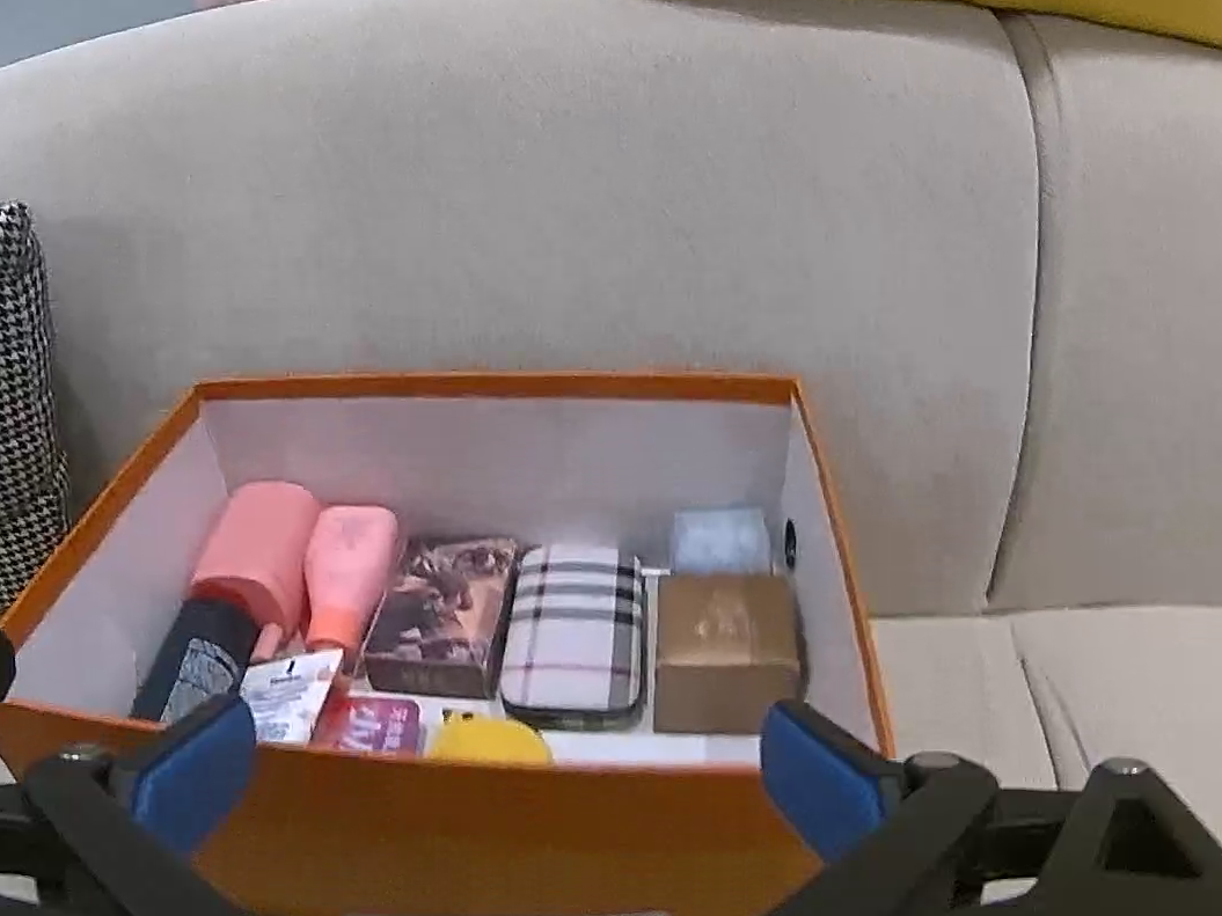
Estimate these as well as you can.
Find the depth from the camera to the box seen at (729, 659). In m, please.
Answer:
Approximately 0.331 m
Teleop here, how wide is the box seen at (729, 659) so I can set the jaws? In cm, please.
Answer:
Approximately 5.8 cm
